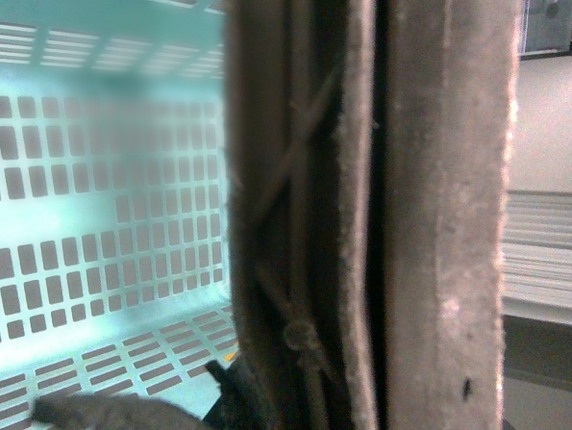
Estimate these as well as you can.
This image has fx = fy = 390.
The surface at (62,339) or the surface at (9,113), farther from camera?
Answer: surface at (62,339)
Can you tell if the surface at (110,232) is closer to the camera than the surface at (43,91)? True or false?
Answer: false
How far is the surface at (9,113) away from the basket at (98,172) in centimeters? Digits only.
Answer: 6.2
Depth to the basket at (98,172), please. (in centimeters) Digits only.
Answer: 27.4
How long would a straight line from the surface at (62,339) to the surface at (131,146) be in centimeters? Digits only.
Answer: 15.2
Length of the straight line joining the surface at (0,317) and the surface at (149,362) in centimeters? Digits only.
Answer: 10.4
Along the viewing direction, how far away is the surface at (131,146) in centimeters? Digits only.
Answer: 28.3
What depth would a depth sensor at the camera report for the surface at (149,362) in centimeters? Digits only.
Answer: 27.4
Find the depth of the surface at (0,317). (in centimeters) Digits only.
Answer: 26.0
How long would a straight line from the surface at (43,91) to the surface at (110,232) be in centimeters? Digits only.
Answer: 10.6
